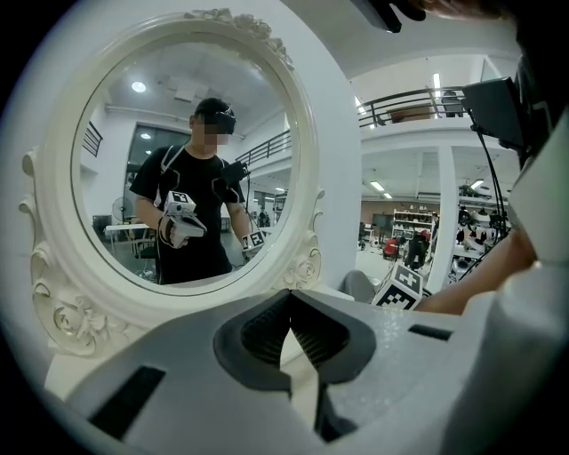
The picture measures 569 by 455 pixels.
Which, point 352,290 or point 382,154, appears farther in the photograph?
point 382,154

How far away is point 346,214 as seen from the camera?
58.0cm

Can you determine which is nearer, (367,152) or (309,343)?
(309,343)

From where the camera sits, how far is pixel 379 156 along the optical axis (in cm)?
232.0

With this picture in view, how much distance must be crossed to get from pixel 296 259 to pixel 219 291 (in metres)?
0.19

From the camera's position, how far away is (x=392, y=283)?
17.2 centimetres

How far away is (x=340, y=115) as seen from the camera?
48.0 centimetres

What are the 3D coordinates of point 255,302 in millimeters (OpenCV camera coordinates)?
(-20, 52, 81)

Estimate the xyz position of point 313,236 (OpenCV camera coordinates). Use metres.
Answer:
(0.076, 0.033, 0.368)

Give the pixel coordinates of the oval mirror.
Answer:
(178,160)

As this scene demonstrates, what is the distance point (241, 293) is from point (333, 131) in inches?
23.22

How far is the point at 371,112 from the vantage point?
2119 mm

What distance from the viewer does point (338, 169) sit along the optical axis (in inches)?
18.72

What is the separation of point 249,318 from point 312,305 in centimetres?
4.0

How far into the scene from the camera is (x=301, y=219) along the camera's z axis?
33.0 centimetres

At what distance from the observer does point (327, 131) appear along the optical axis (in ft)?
1.31

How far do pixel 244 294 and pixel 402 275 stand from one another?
11.41 inches

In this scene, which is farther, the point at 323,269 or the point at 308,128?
the point at 323,269
